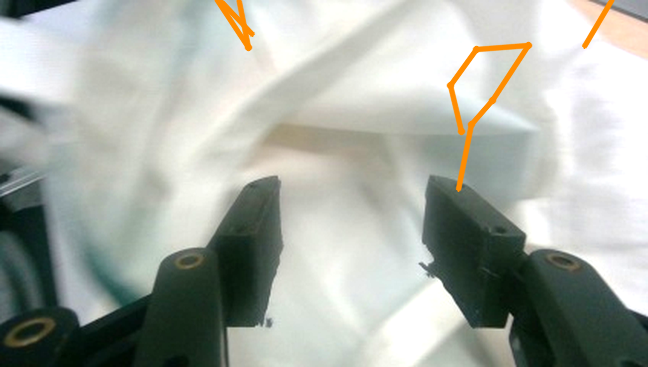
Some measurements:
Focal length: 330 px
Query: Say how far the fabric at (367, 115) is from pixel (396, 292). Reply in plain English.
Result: Close to 118 mm.
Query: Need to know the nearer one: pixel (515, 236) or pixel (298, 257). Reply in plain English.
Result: It's pixel (515, 236).
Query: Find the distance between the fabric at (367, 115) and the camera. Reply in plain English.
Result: Approximately 229 mm.
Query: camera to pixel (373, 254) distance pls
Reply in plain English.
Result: 220 mm from the camera.
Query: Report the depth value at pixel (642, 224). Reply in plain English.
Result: I'd say 213 mm.
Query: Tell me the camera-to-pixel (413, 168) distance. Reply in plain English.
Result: Its depth is about 243 mm.
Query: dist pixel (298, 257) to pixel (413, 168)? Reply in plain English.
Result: My estimate is 104 mm.
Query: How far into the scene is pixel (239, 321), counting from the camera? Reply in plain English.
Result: Somewhere near 76 mm.
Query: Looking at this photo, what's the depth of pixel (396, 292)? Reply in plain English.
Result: I'd say 205 mm.
